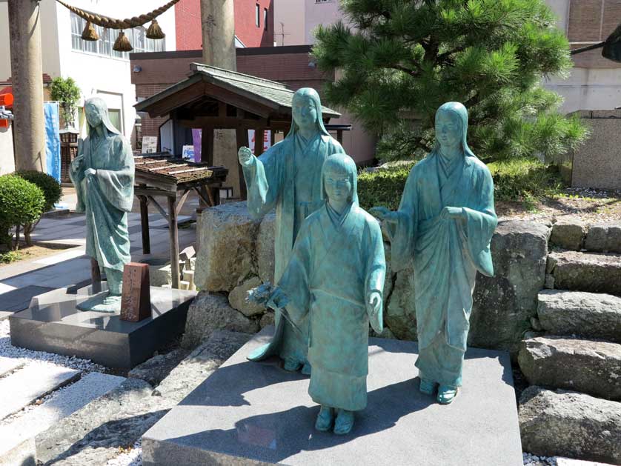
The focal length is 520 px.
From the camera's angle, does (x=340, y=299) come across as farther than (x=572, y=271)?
No

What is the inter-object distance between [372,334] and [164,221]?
951 cm

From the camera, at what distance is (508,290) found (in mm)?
4578

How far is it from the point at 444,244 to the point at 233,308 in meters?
2.90

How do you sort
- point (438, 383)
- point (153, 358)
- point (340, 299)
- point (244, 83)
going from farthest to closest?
point (244, 83), point (153, 358), point (438, 383), point (340, 299)

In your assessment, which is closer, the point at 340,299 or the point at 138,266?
the point at 340,299

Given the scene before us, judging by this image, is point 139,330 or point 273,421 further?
point 139,330

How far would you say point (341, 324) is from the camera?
118 inches

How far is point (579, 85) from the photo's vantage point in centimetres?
1384

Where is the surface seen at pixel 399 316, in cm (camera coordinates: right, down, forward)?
(84, 79, 494)

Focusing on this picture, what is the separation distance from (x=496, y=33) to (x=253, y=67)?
38.2ft

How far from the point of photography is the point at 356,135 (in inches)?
648

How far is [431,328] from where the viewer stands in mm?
3543

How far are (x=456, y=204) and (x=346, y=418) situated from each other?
1.52 metres

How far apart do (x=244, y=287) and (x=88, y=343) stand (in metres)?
1.67

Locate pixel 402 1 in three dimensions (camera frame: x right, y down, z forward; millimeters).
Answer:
(1050, -2631, 5949)

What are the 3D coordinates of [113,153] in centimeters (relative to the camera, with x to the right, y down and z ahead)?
(-211, -85, 558)

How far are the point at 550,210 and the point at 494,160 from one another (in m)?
0.83

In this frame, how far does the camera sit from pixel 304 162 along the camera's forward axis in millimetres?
3889

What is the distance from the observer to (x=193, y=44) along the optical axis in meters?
25.7

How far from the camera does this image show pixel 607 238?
4.80m

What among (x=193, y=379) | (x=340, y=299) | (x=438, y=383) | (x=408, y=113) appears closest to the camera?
(x=340, y=299)

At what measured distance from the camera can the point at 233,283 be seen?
18.5 ft
